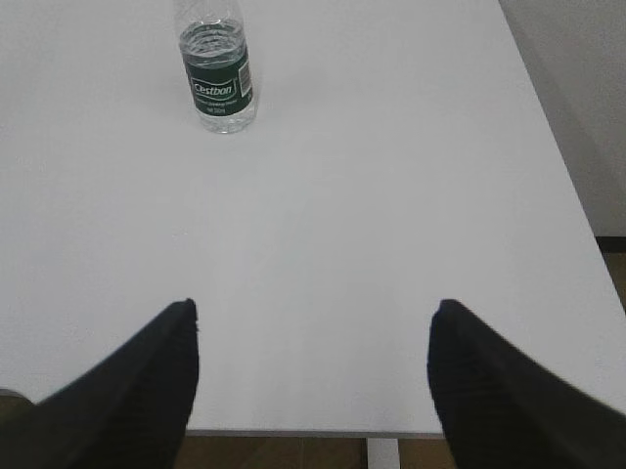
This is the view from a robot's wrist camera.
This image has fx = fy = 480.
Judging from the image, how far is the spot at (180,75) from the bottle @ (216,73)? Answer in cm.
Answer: 12.7
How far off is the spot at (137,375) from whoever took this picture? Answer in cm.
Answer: 8.2
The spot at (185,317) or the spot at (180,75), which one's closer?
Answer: spot at (185,317)
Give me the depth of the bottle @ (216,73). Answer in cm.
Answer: 41.3
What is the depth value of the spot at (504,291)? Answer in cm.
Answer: 35.9
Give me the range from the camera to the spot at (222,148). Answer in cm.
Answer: 45.6
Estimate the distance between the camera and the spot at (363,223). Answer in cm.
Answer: 39.9
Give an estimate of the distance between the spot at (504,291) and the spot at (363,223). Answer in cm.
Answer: 11.9
